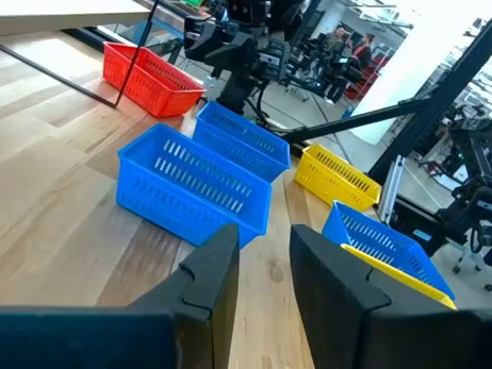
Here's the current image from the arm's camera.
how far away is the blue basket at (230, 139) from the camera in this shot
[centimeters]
49.6 centimeters.

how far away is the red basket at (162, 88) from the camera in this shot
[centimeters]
54.0 centimeters.

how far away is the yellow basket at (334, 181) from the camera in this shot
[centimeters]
62.5 centimeters.

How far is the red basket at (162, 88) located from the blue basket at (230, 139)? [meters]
0.145 meters.

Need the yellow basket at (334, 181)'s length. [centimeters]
14.9 centimeters.

